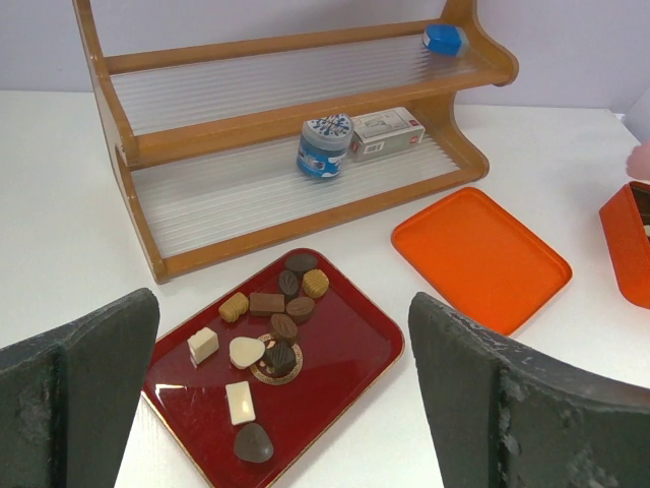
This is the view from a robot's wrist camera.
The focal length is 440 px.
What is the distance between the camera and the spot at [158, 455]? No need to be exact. 36 cm
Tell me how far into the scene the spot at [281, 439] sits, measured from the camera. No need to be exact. 39 cm
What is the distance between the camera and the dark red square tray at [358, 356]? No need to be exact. 46 cm
